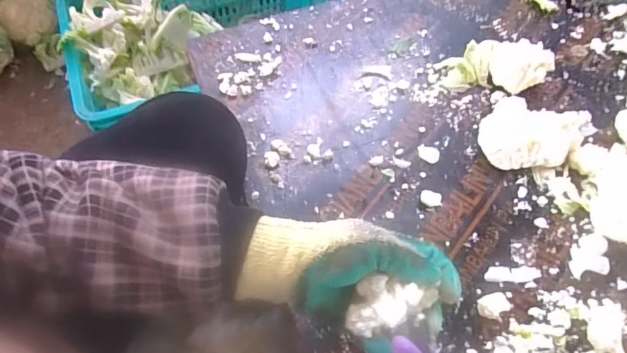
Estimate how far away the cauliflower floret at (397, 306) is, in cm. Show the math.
Edge pixels: (348, 304), (437, 304)
Real size: about 7.0 cm
Size in pixels = 437 - 348 = 89 px
Focal length: about 440 px
Distance from the camera = focal length * real size / size in pixels = 440 * 7.0 / 89 = 34.6 cm
